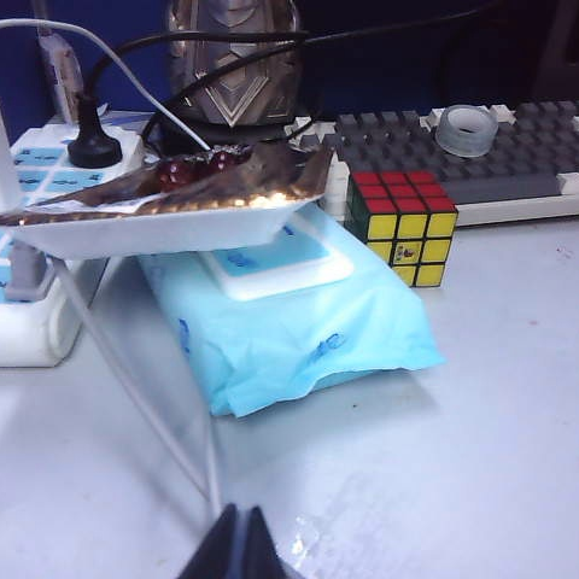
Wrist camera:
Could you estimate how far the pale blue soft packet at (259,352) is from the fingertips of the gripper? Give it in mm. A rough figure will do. 143
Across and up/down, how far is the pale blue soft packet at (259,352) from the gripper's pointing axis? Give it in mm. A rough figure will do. 8 to the left and 59 down
